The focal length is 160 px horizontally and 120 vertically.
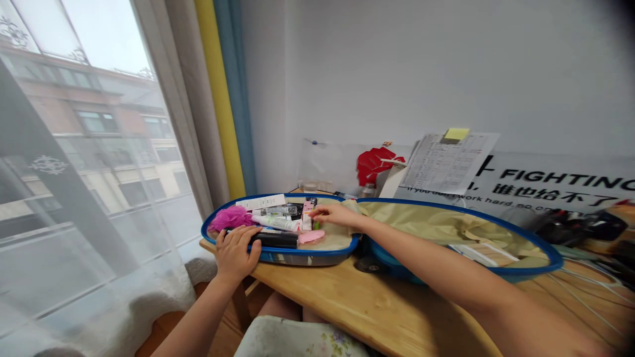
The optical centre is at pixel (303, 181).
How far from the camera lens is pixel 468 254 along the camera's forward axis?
1.291ft

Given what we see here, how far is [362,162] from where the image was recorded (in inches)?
29.64

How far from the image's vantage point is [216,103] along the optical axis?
22.05 inches

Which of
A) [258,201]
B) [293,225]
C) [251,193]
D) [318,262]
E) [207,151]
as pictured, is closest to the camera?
[318,262]

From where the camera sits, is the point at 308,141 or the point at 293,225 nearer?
the point at 293,225

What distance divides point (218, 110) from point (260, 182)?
490mm

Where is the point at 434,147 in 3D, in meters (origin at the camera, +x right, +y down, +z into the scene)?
(0.511, -0.178, 0.609)

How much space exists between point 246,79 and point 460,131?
863 mm

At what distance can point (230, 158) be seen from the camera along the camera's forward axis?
27.04 inches

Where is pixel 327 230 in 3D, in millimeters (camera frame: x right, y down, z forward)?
(68, 181, 433)

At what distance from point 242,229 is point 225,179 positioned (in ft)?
1.480

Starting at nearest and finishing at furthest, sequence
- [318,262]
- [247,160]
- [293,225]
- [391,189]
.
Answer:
1. [318,262]
2. [293,225]
3. [391,189]
4. [247,160]

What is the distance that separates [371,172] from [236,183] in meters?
0.660

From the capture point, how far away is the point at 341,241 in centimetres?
36.2

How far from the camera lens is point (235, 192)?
77.8cm

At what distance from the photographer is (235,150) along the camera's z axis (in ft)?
2.272

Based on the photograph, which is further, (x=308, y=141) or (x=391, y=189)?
(x=308, y=141)

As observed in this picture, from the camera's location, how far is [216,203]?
74.8 cm

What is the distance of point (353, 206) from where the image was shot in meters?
0.488

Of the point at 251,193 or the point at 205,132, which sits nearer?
the point at 205,132

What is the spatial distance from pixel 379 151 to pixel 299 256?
0.646m

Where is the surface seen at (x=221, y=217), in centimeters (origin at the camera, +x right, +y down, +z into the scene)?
(-22.5, 13.2, 43.3)

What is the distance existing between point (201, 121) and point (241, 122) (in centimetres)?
16.8
